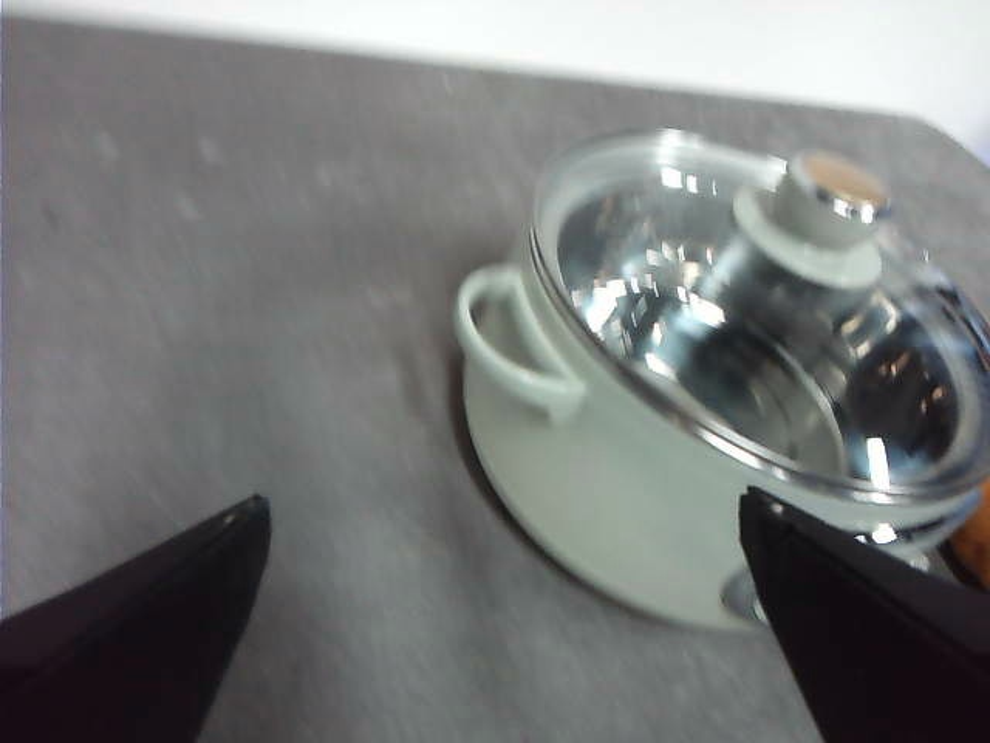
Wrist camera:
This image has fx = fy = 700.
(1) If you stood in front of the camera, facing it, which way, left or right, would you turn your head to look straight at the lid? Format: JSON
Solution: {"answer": "left"}
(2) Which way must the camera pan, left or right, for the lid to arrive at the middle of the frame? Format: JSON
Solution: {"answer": "right"}
